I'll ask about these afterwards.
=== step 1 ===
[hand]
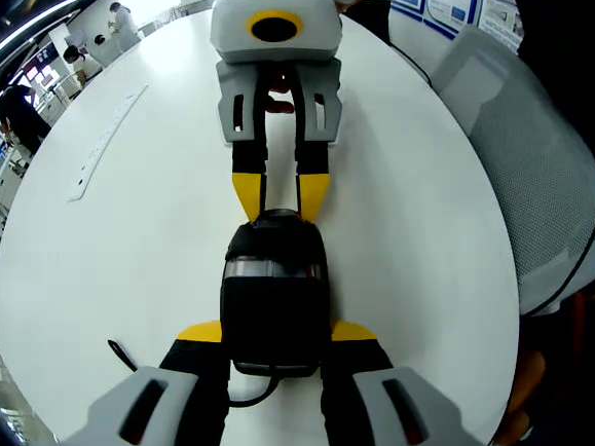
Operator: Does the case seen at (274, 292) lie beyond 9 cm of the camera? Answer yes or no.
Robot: No.
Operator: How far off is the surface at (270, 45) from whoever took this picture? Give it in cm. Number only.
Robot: 9.1
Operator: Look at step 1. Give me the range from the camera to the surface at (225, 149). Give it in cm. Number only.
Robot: 21.4
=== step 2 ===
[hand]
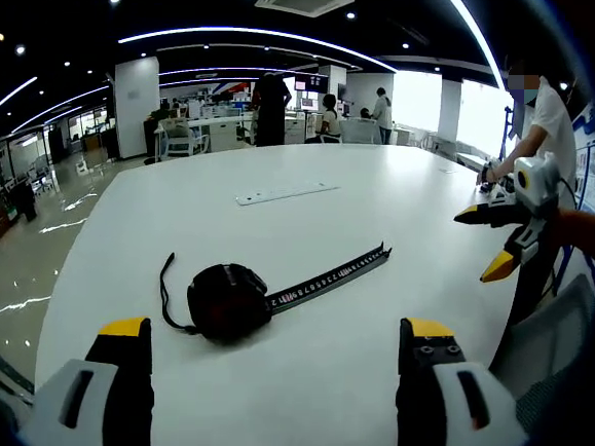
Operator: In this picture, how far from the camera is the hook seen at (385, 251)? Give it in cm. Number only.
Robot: 36.1
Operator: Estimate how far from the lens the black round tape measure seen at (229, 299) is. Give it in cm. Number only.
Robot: 19.0
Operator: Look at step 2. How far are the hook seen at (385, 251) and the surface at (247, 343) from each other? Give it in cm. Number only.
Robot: 27.2
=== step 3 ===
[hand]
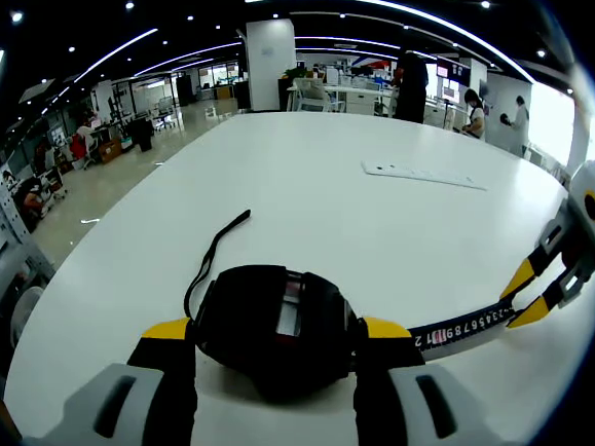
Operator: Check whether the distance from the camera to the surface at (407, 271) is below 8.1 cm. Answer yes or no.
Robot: No.
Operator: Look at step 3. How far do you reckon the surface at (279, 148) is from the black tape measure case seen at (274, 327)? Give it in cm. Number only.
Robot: 43.1
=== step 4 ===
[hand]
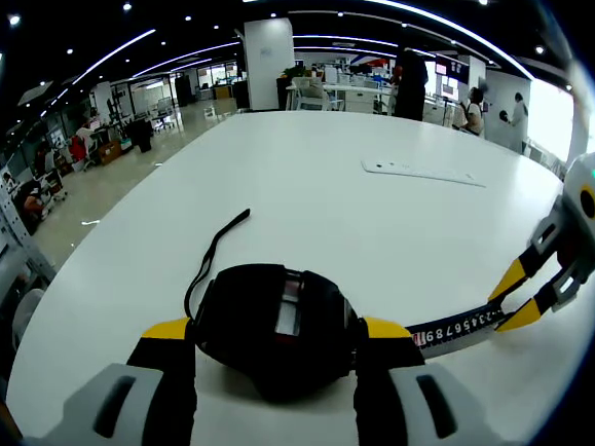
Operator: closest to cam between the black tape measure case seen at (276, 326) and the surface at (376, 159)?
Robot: black tape measure case seen at (276, 326)
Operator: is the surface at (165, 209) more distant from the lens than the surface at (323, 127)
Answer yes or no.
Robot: No.
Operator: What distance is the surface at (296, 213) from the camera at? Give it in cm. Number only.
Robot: 26.5
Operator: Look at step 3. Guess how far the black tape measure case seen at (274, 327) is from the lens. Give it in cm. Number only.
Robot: 7.9
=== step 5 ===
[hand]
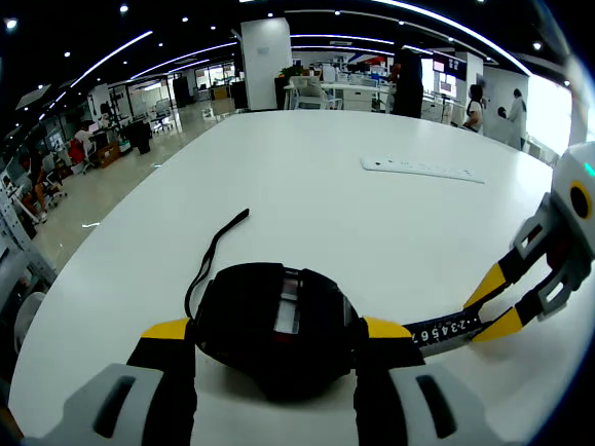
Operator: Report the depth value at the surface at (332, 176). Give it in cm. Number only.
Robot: 33.5
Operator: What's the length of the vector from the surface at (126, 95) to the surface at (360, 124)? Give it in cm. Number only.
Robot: 587.2
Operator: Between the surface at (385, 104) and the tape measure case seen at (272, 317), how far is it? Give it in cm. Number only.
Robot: 352.1
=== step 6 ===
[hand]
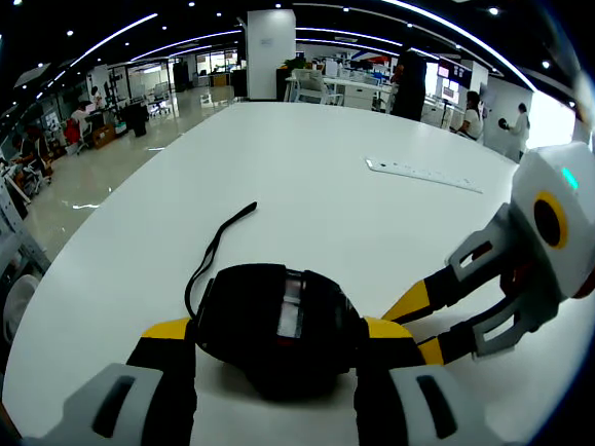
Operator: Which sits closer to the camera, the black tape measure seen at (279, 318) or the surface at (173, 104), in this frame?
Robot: black tape measure seen at (279, 318)
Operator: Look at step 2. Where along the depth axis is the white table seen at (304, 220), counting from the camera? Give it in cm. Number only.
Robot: 46.4
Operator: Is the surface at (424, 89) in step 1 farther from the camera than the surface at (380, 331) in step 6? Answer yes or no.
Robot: Yes.
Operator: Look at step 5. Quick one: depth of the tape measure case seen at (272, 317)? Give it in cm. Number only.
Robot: 8.5
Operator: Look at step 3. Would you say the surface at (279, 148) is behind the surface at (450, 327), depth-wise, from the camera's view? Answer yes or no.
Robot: Yes.
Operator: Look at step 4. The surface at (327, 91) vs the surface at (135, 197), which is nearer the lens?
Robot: surface at (135, 197)
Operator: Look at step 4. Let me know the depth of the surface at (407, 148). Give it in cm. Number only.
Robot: 46.7
